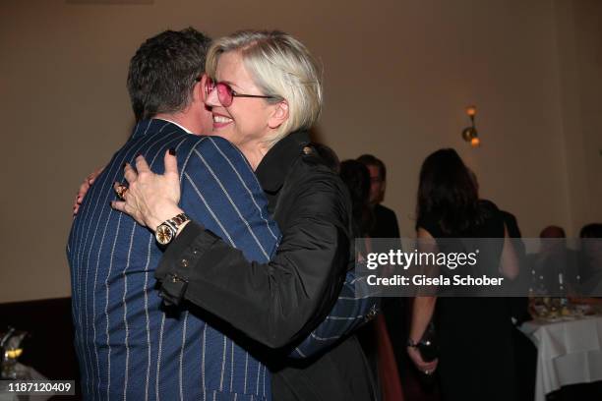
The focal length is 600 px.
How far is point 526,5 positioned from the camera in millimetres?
7492

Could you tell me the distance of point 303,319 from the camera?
3.80 feet

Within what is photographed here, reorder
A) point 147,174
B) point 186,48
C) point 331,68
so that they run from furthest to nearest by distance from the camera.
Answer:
point 331,68, point 186,48, point 147,174

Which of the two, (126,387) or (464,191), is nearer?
(126,387)

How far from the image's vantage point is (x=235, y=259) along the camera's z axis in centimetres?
116

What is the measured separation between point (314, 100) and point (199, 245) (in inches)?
23.5

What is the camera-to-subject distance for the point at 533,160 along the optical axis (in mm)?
7445

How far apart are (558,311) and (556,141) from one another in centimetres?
363

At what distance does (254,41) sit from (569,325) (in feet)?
11.9

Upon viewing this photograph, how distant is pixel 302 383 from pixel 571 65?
721 cm

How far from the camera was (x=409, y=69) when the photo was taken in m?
6.79

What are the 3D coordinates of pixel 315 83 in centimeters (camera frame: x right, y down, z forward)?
(4, -31, 156)

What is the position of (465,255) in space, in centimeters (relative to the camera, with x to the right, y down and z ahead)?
(94, 31, 343)

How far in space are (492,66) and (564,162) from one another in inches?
61.7

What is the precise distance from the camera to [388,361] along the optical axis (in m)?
3.29

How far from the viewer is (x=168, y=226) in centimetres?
118

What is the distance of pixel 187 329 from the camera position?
4.11ft

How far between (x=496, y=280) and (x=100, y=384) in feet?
8.84

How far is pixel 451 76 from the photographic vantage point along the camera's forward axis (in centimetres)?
698

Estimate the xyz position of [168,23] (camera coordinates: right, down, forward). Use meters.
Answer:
(-1.29, -1.73, 5.83)

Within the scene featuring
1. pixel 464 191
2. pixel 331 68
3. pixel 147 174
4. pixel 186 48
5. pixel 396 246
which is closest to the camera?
pixel 147 174

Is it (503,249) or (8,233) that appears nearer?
(503,249)

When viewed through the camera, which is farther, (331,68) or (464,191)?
(331,68)
